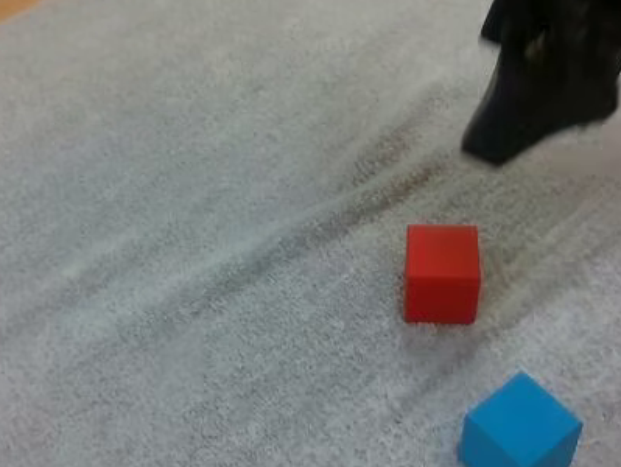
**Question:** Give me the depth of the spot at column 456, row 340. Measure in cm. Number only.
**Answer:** 54.4

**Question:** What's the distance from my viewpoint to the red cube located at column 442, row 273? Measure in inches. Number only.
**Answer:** 20.4

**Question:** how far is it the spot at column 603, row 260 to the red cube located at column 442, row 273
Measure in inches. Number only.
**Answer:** 5.2

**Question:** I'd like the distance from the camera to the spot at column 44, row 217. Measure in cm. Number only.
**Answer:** 63.0

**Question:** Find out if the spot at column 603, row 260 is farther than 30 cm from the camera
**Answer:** yep

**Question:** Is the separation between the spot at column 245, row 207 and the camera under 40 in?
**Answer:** yep

